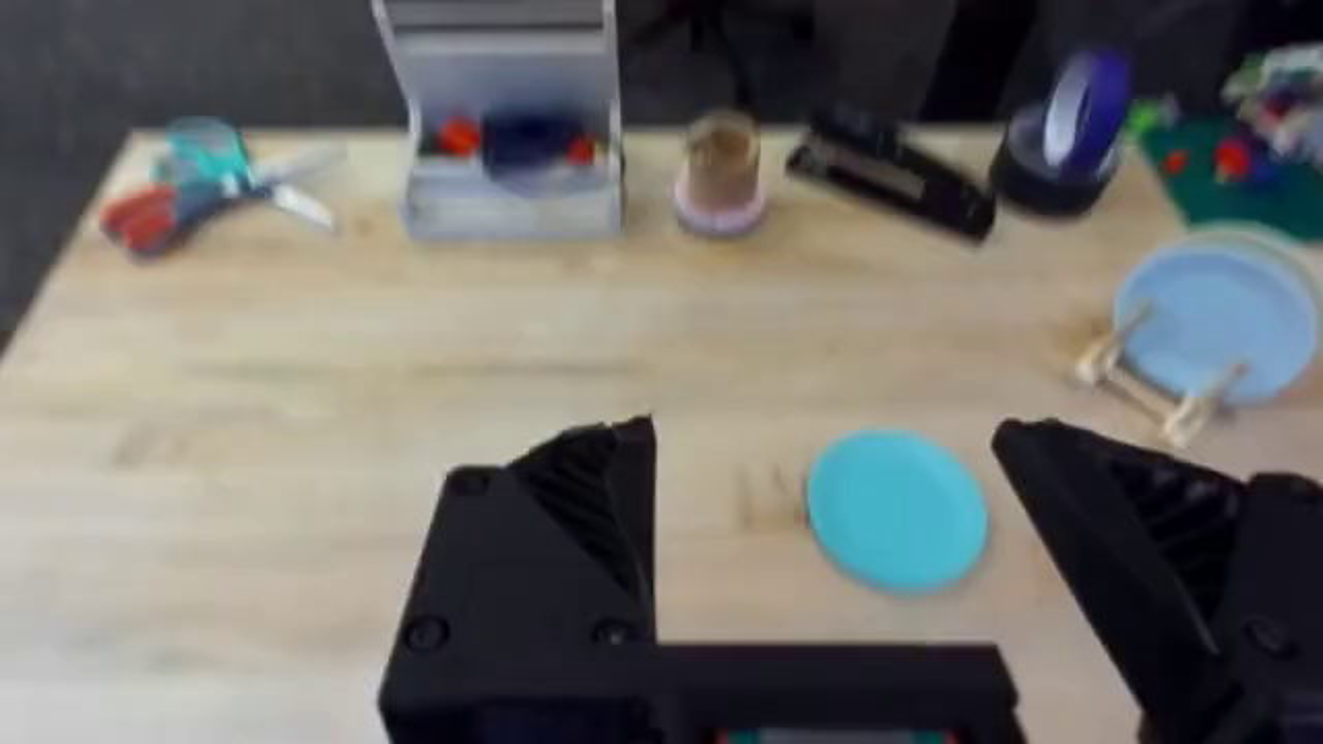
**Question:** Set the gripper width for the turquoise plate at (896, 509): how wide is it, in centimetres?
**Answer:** 11.6 cm

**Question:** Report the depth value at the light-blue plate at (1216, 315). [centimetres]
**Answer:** 49.0 cm

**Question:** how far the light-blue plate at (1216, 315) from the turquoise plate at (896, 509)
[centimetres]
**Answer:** 24.3 cm

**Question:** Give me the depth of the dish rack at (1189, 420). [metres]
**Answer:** 0.519 m

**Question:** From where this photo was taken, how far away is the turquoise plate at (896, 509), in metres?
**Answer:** 0.495 m

